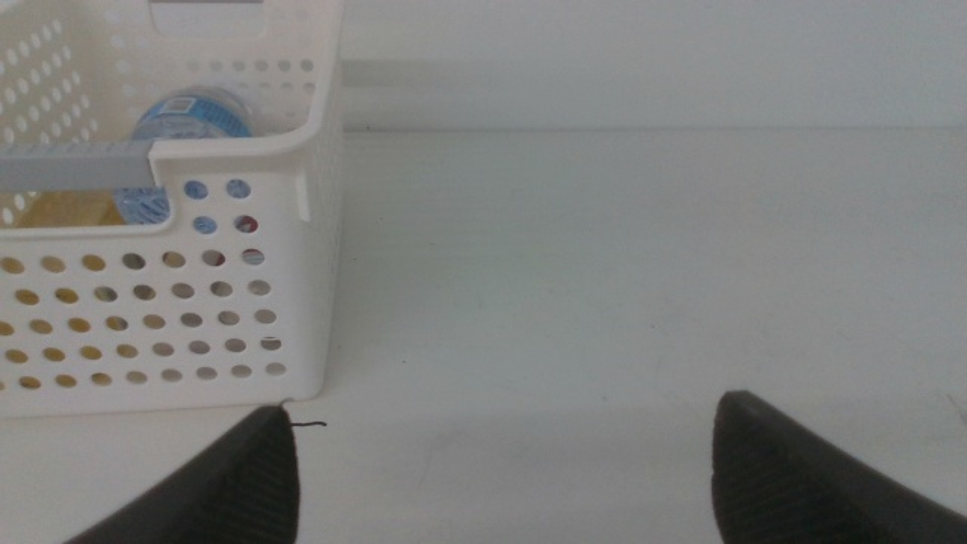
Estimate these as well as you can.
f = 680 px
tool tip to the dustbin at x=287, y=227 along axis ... 6.3 inches
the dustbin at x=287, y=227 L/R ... Left
